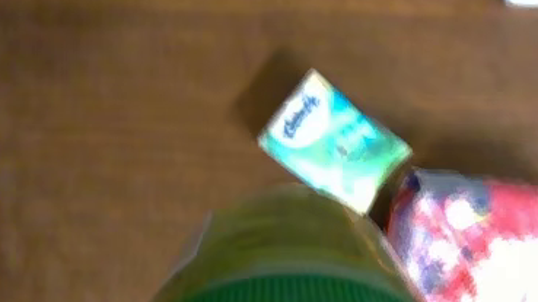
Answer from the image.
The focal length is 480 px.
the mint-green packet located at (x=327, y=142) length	7.2 centimetres
